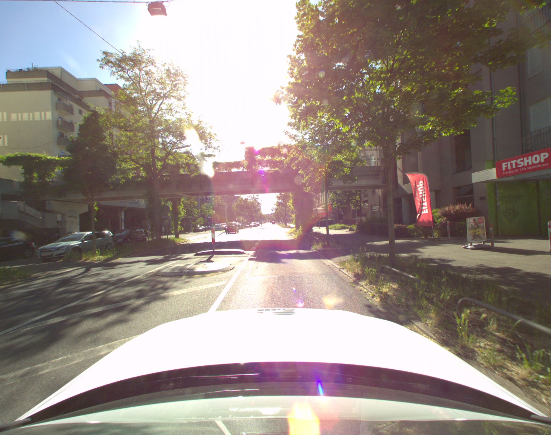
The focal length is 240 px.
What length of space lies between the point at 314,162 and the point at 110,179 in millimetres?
10818

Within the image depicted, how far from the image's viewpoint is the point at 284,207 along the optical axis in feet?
177

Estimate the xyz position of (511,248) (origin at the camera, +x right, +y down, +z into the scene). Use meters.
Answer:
(8.05, 1.03, 8.12)

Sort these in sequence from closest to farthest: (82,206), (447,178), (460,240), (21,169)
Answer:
(460,240), (447,178), (21,169), (82,206)

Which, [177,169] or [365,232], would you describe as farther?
[177,169]

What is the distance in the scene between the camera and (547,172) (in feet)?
32.4

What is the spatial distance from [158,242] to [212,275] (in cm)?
1289

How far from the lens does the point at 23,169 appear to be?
2116cm

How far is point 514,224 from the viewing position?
39.3 ft

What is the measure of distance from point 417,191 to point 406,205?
23.8ft

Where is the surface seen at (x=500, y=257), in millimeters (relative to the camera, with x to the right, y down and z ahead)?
(6399, 1125, 6772)

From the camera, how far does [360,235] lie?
1687 cm

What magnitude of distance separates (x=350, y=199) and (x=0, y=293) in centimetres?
3644

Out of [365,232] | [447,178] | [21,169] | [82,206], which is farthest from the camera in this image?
[82,206]

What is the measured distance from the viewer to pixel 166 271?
275 inches

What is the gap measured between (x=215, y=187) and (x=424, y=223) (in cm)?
1733

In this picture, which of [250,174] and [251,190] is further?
[251,190]

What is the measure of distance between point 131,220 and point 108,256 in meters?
41.9

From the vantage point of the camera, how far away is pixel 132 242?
1677cm

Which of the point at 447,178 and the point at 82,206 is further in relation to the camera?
the point at 82,206

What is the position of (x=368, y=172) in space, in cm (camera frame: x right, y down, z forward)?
(886, -421, 2264)

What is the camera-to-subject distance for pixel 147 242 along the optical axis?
1801 cm

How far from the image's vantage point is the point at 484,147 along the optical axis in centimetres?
1205
